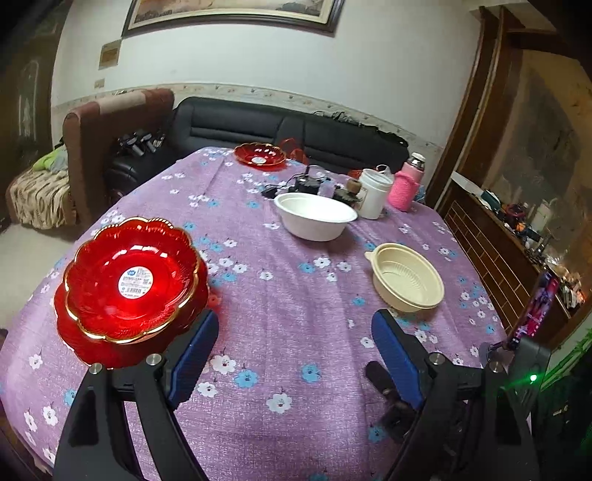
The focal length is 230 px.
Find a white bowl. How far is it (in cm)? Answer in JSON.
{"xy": [321, 222], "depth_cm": 35.1}
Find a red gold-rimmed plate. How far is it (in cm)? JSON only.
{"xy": [263, 156], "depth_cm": 69.8}
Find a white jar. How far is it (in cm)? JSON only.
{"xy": [377, 184], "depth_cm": 49.2}
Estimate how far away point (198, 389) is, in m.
0.18
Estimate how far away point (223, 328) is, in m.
0.25
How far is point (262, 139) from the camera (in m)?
1.39
